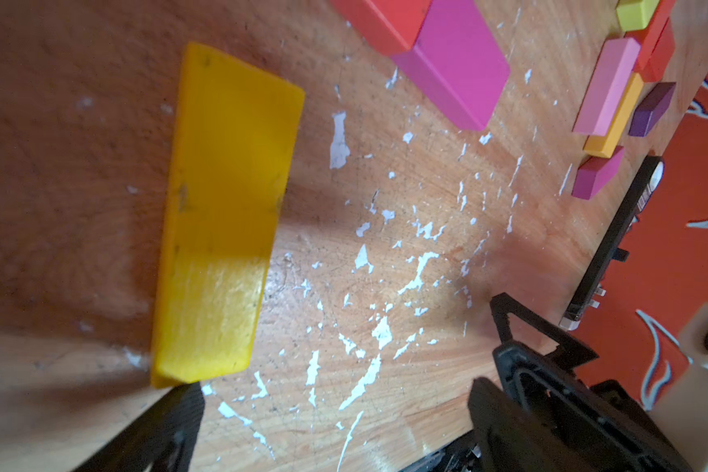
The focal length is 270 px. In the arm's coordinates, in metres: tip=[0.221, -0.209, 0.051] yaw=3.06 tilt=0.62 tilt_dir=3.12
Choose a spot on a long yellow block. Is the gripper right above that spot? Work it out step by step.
Long yellow block: pixel (218, 211)
Where the gripper would land: (288, 328)
Error right in the picture: about -0.022 m
Error up in the picture: about 0.060 m
Picture right, in the arm's axes = (cos(yaw), sin(yaw)) = (cos(3.06), sin(3.06)) = (-0.997, 0.082)
Picture up, in the arm's axes = (-sin(yaw), cos(yaw)) = (-0.082, -0.997)
Move = error right * picture right + error up * picture up = -0.022 * (-0.997, 0.082) + 0.060 * (-0.082, -0.997) = (0.017, -0.062) m
Goal = tip + move = (0.221, -0.209) + (0.017, -0.062) = (0.238, -0.271) m
Distance to move = sqrt(0.017^2 + (-0.062)^2) = 0.064 m
Lined up (within 0.02 m)? 0.064 >= 0.02, so no
